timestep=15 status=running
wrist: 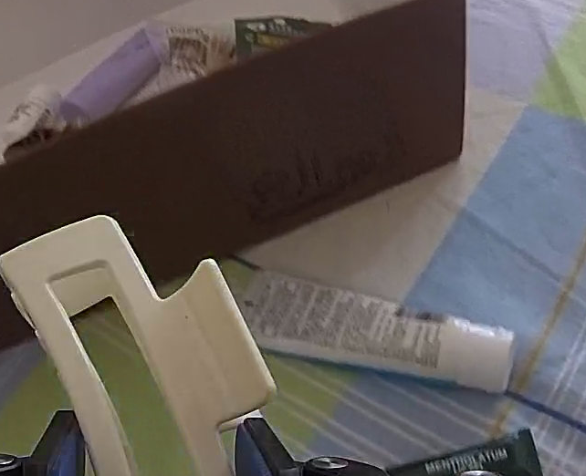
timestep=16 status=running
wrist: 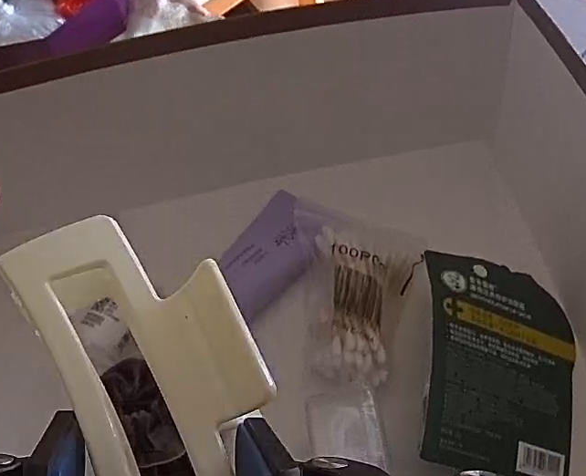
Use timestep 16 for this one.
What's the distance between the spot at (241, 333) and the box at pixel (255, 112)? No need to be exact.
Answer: The estimated distance from the box at pixel (255, 112) to the spot at (241, 333) is 23 centimetres.
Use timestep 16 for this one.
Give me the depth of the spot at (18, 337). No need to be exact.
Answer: The spot at (18, 337) is at a depth of 34 centimetres.
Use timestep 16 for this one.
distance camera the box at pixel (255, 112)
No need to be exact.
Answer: From the lens, the box at pixel (255, 112) is about 35 centimetres away.
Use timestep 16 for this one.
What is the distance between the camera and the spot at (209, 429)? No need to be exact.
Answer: The camera depth at the spot at (209, 429) is 13 centimetres.
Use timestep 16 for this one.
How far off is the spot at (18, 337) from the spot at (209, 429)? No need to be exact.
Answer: The distance of the spot at (209, 429) from the spot at (18, 337) is about 25 centimetres.
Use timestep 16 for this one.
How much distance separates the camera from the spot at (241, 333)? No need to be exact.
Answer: Looking through the camera, the spot at (241, 333) is about 13 centimetres away.
